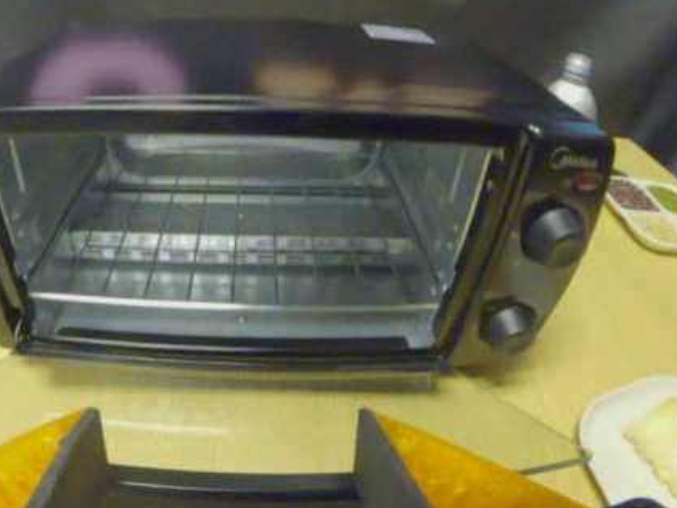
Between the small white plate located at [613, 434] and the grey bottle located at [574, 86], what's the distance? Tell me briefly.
roughly 0.359 meters
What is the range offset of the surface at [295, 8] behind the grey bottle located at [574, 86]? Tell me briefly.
The surface at [295, 8] sits 0.181 meters further back.
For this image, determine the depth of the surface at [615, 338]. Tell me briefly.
The surface at [615, 338] sits about 0.388 meters away.
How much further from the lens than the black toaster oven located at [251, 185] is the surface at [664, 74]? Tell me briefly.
About 0.284 meters further away.
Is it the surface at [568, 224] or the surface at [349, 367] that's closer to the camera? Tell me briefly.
It's the surface at [568, 224].
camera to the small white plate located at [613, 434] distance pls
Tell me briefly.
Approximately 0.307 meters.
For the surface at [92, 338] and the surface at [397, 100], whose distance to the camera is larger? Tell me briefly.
The surface at [92, 338].
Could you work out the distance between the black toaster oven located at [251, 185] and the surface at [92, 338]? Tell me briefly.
Estimated: 0.223 meters.
